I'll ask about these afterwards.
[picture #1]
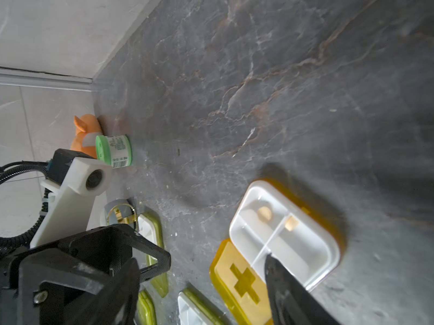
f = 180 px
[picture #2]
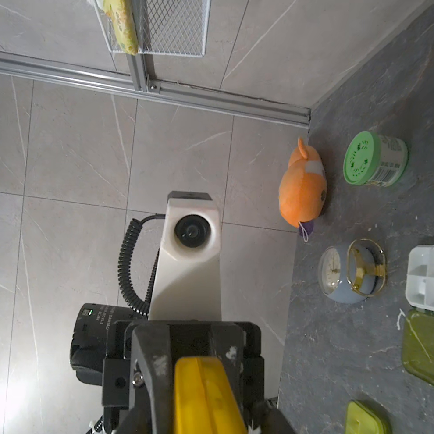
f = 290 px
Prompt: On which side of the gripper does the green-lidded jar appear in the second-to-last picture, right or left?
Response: Left.

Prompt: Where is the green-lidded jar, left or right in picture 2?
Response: Right.

